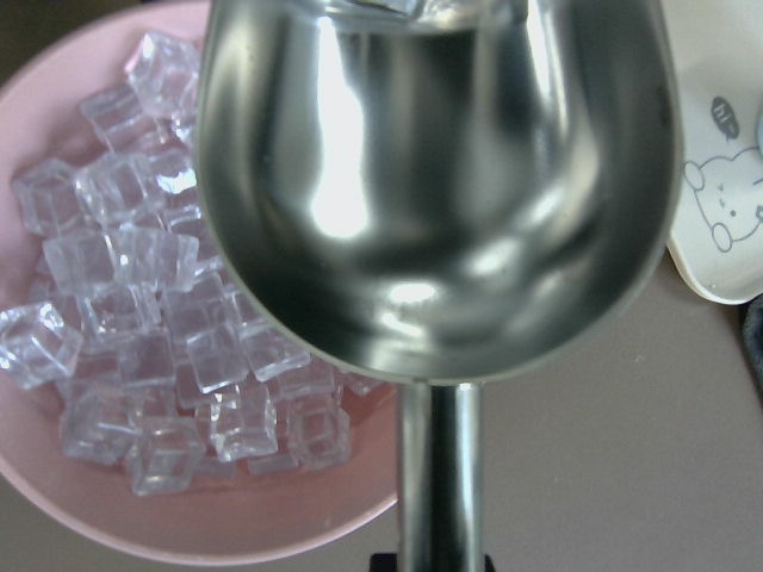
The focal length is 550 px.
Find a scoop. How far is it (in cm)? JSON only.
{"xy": [438, 181], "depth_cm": 13.8}
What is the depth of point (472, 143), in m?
0.138
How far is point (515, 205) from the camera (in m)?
0.134
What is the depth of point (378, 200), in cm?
13.6
